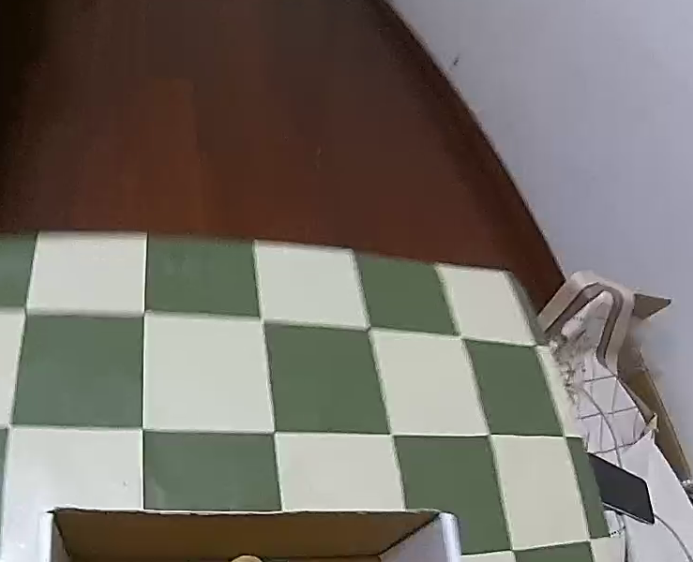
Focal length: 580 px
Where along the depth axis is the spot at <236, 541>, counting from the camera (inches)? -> The spot at <236, 541> sits about 9.3in away.
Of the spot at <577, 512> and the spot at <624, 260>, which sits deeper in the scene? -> The more distant is the spot at <624, 260>.
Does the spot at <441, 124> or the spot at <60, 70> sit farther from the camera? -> The spot at <441, 124> is the more distant one.
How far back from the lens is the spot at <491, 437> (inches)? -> 14.7in, roughly.
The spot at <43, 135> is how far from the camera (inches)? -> 41.8in, roughly.
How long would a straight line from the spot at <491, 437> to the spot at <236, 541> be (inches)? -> Looks like 8.0in.
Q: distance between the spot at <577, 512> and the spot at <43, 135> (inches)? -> The distance is about 45.3in.
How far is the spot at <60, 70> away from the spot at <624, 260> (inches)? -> Roughly 51.6in.
